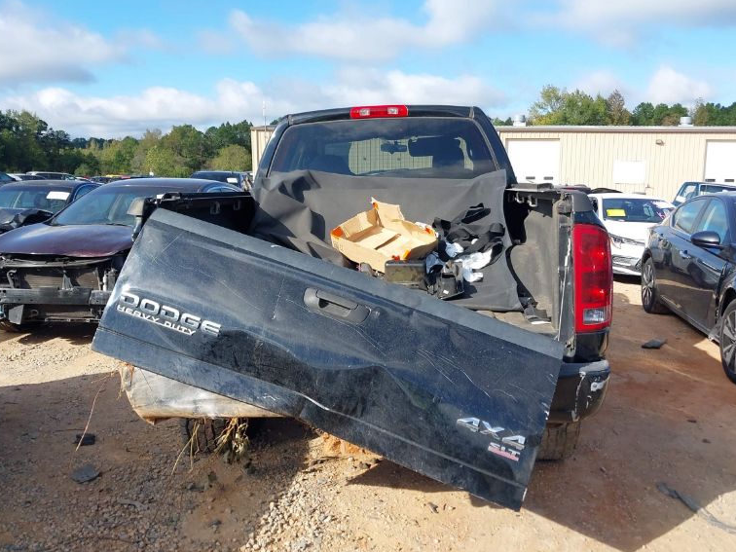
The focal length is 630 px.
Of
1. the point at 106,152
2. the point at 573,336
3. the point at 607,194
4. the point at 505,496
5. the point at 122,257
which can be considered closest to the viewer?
the point at 505,496

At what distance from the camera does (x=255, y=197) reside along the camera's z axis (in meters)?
4.26

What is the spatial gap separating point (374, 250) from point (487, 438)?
4.62 ft

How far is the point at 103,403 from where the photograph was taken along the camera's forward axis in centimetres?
472

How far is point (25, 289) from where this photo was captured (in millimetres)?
5961

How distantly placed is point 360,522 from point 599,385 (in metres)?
1.37

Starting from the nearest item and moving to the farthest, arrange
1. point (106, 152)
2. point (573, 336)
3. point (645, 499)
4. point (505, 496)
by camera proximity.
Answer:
1. point (505, 496)
2. point (573, 336)
3. point (645, 499)
4. point (106, 152)

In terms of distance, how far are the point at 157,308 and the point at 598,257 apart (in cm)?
202

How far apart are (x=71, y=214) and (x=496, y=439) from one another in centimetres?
665

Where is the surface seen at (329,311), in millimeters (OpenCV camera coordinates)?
(-149, 135, 2433)

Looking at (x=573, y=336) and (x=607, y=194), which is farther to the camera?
(x=607, y=194)

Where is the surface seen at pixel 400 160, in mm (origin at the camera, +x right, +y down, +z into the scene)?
(253, -903, 4899)

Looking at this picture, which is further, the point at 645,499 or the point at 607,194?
the point at 607,194

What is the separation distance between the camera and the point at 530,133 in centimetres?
2925

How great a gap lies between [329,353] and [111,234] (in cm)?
490

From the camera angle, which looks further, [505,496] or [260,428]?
[260,428]

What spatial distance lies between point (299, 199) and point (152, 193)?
4340 mm

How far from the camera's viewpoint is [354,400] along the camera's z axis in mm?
2372

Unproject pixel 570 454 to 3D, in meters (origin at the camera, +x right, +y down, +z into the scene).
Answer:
(1.20, 1.06, 3.78)

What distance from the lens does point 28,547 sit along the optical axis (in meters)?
2.93

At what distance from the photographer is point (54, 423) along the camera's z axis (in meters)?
4.36

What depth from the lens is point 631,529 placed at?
3.26m

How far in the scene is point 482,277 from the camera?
136 inches
